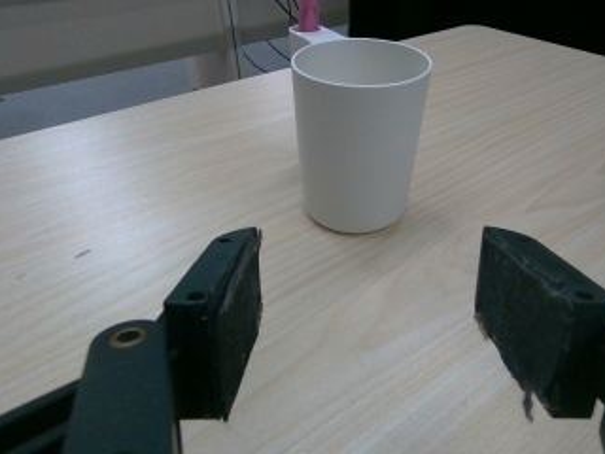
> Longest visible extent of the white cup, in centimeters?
About 11.5cm
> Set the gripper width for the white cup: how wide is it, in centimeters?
About 6.7cm
